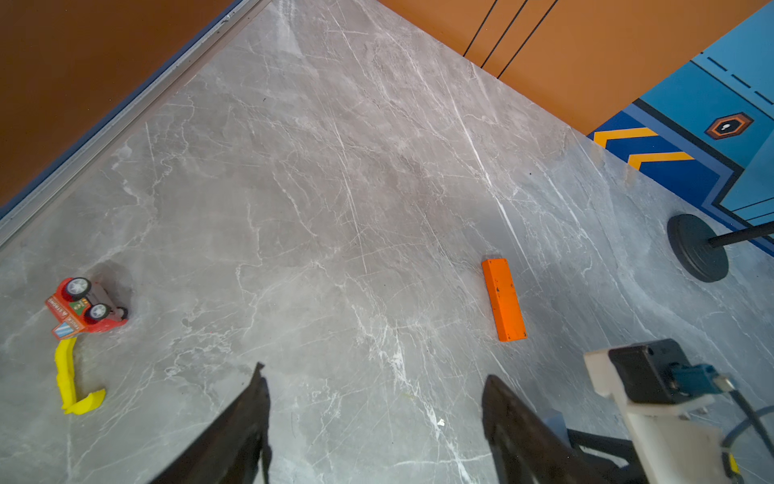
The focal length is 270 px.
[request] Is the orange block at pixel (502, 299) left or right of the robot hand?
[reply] right
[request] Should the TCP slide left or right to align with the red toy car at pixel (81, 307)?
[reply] left
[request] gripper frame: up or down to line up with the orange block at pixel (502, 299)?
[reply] down
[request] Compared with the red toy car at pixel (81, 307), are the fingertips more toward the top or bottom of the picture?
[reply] bottom
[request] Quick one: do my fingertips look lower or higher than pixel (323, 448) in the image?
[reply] higher
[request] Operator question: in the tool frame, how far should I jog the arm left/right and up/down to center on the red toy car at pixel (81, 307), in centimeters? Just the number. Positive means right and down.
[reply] -21.7, 4.3
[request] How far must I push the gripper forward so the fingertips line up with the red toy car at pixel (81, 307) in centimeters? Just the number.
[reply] 9.2
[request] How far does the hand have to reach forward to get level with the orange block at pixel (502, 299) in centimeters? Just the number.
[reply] 19.1
